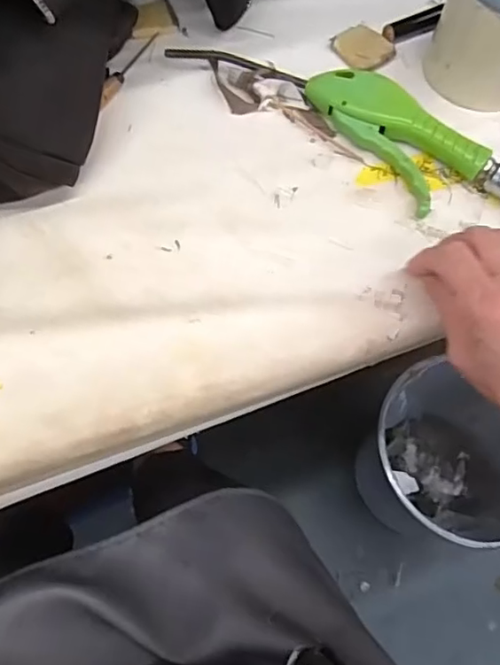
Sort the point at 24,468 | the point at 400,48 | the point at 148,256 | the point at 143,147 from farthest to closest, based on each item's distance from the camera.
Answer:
the point at 400,48
the point at 143,147
the point at 148,256
the point at 24,468

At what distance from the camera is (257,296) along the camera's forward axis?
12.90 inches

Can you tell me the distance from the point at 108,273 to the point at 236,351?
88 millimetres

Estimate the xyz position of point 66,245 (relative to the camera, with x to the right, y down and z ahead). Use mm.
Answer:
(-109, -52, 333)

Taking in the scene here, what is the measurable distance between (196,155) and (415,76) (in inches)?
6.94

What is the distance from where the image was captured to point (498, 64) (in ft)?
1.20

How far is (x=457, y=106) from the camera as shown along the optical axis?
1.318 ft

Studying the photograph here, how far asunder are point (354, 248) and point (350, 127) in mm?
86

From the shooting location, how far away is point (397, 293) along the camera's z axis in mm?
336

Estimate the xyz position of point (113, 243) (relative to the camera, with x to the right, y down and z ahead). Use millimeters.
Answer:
(-82, -54, 336)

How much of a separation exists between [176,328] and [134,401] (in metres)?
0.05

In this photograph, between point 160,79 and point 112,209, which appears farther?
point 160,79

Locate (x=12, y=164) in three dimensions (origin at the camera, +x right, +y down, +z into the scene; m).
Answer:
(-0.134, -0.095, 0.316)

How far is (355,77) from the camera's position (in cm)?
37.2

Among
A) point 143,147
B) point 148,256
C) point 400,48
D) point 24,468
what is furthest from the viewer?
point 400,48

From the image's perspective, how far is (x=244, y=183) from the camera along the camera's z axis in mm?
360

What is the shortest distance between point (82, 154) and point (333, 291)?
0.17 m

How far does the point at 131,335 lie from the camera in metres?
0.31

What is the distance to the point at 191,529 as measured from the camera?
420 mm

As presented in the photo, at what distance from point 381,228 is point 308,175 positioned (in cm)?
6.0

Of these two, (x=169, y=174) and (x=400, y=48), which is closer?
(x=169, y=174)

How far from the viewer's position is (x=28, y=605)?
391 millimetres

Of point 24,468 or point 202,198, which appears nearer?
point 24,468
